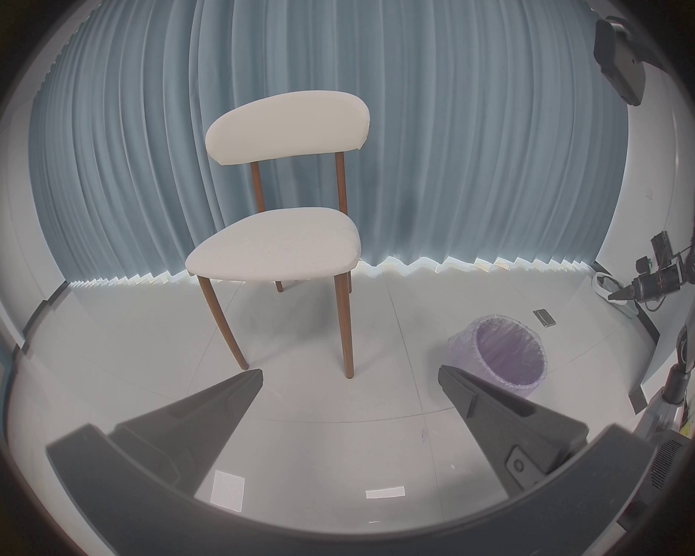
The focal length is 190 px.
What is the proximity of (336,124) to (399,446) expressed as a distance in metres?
0.880

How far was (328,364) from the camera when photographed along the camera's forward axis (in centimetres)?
62.4

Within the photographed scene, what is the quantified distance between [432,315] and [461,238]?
1.720ft

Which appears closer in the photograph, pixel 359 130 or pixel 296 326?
pixel 359 130

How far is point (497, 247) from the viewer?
0.957 m

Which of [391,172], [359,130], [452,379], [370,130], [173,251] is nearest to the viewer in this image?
[452,379]

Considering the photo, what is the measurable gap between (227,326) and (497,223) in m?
1.313

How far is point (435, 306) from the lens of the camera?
2.703 feet

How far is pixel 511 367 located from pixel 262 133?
971 mm

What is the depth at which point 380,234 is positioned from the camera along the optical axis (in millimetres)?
916

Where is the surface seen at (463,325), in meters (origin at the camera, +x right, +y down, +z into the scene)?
(0.500, 0.204, 0.728)

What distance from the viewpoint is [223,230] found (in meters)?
0.465

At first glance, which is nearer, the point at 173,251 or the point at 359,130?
the point at 359,130

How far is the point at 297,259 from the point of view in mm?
337

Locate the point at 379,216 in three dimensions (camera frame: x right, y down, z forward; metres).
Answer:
(0.145, -0.284, 0.846)

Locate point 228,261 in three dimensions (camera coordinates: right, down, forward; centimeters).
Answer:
(-23.8, -3.3, 34.1)

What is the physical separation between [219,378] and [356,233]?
2.198ft

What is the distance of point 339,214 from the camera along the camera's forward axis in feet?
1.720

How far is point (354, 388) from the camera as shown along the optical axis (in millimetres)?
552

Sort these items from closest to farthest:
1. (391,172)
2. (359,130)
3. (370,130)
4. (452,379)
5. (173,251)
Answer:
(452,379) → (359,130) → (370,130) → (391,172) → (173,251)

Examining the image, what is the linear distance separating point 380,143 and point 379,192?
20.1 centimetres

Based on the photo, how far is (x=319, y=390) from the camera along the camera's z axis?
0.546m

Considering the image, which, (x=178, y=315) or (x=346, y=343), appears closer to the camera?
(x=346, y=343)
